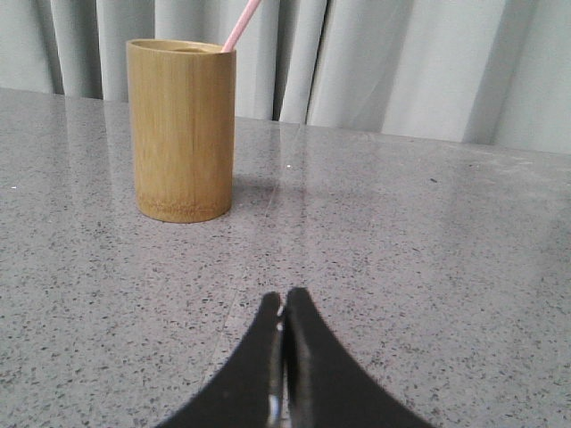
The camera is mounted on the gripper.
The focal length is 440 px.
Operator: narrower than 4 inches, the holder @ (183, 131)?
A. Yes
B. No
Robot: A. Yes
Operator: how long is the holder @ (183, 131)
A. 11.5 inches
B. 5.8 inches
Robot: B. 5.8 inches
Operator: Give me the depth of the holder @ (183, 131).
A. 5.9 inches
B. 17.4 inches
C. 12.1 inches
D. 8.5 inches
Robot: C. 12.1 inches
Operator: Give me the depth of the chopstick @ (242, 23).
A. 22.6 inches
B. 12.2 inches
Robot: B. 12.2 inches
